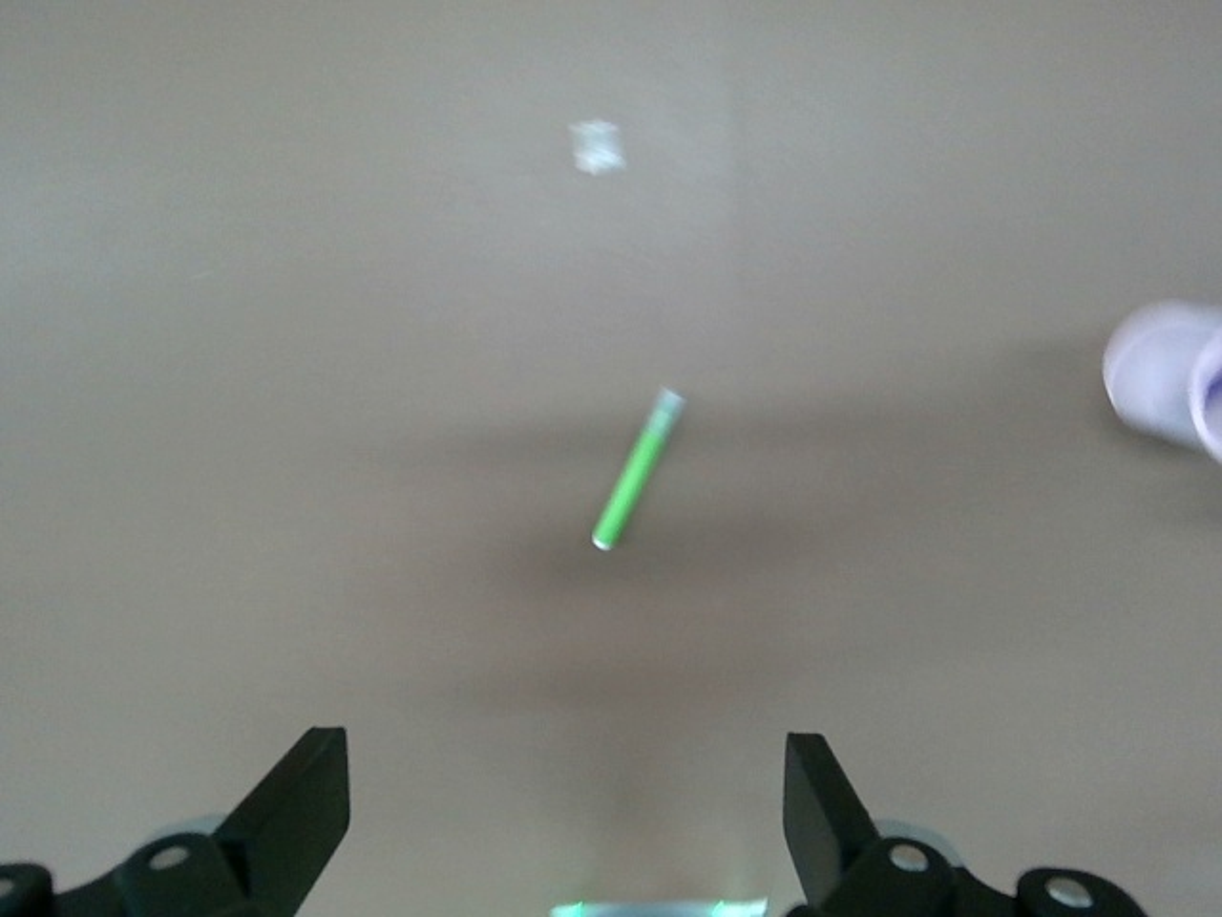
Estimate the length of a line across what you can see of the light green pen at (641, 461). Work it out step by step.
Actual span ≈ 13.4 cm
Endpoints: (599, 548), (675, 392)
Span in pixels = √((675 - 599)² + (548 - 392)²) = 174 px
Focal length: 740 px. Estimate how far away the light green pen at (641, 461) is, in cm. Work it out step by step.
Depth = focal length × actual span / span in pixels = 740 × 13.4 / 174 = 57.0 cm
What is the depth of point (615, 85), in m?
0.499
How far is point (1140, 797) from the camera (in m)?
0.620
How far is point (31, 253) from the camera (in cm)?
54.6
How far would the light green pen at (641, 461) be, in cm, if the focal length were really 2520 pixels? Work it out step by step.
Depth = focal length × actual span / span in pixels = 2520 × 13.4 / 174 = 194.1 cm
